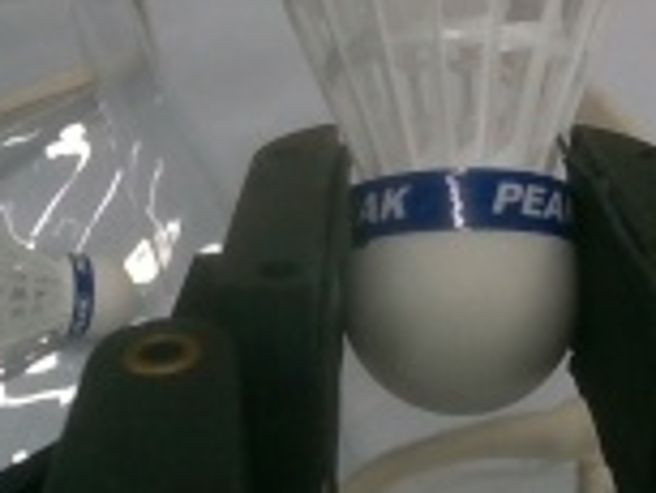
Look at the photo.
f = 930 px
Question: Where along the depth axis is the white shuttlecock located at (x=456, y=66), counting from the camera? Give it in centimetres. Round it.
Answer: I'd say 8 centimetres.

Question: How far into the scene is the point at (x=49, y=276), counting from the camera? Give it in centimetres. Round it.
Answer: The depth is 31 centimetres.

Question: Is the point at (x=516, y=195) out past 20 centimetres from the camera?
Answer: No.

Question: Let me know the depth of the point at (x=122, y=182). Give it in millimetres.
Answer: Close to 332 millimetres.

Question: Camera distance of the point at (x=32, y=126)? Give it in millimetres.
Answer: Approximately 328 millimetres.

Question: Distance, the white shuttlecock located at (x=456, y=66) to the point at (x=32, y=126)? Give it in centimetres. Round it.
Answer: They're about 28 centimetres apart.

